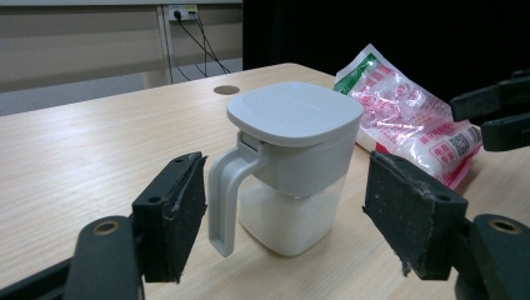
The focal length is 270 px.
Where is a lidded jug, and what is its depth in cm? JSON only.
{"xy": [288, 164], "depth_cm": 16.2}
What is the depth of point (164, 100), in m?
0.455
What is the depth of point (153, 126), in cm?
37.6
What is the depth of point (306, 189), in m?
0.171
